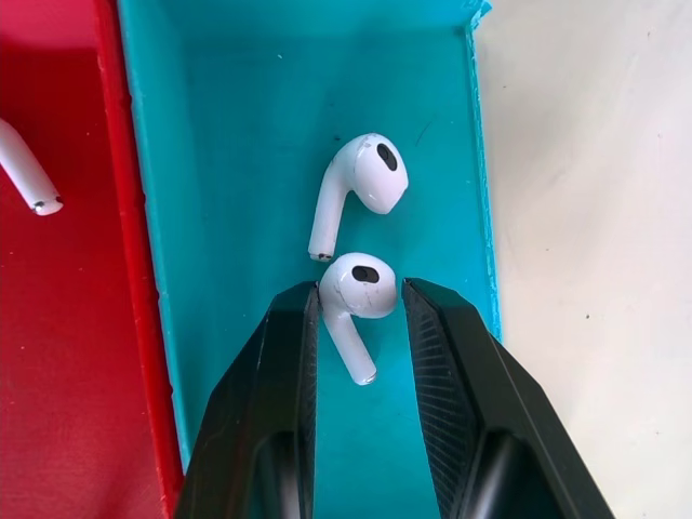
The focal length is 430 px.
- Which has the lower depth value, the earbuds located at (353, 294) or the spot at pixel (464, 101)?
- The earbuds located at (353, 294).
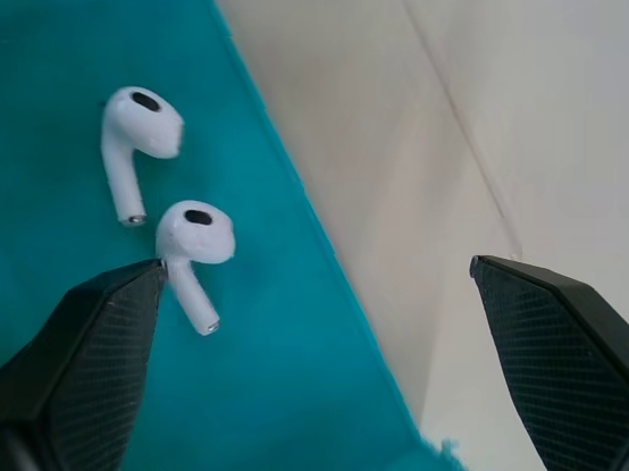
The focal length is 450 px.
- Which has the lower depth value, the spot at pixel (141, 151) or the spot at pixel (329, 148)?
- The spot at pixel (141, 151).
